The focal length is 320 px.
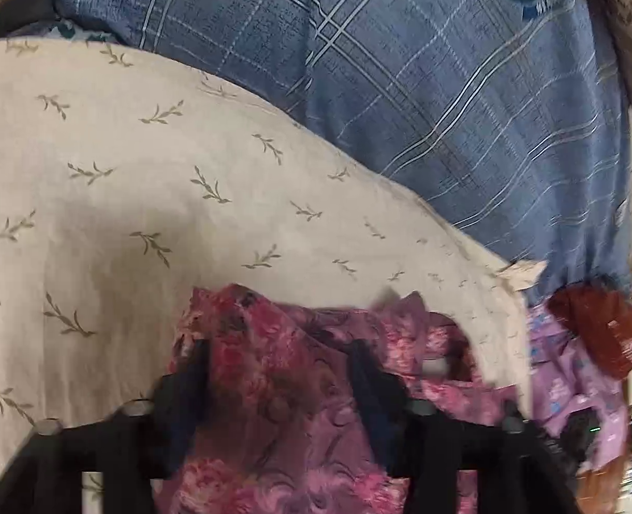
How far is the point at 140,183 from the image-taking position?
5.46 inches

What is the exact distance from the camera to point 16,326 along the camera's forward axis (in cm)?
8.4

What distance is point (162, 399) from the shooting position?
7.4 cm

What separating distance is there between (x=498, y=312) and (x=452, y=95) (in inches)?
13.26

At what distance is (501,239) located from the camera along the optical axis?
43.6 centimetres

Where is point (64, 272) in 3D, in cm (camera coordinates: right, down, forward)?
(-10.7, 0.6, 10.6)

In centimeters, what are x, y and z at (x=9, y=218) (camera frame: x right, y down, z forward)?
(-13.4, -1.8, 9.2)

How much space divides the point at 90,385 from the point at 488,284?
49.9 cm

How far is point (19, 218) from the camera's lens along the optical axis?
0.313 feet

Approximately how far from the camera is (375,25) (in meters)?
0.214

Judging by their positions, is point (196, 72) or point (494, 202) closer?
point (196, 72)

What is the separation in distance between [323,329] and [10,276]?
6.23 inches

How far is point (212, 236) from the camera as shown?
164 millimetres

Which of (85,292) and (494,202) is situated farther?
(494,202)

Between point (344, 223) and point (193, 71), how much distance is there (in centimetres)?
15.1

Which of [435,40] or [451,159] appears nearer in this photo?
[435,40]

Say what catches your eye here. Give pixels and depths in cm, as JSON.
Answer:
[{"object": "sprig-print pillow", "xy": [87, 195], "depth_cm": 12.1}]

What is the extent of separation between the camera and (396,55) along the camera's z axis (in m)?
0.236
